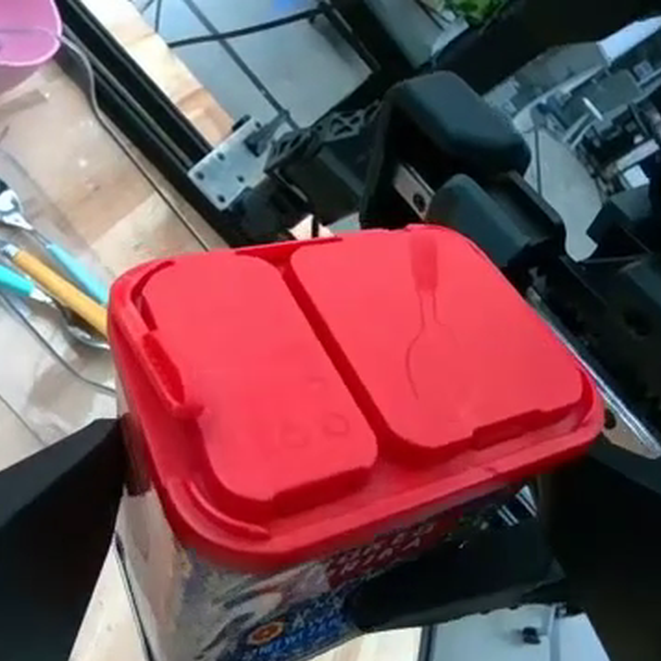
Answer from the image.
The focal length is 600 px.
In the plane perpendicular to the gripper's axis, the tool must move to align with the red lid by 0.000 m to the right and 0.022 m up.
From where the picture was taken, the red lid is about 0.080 m away.
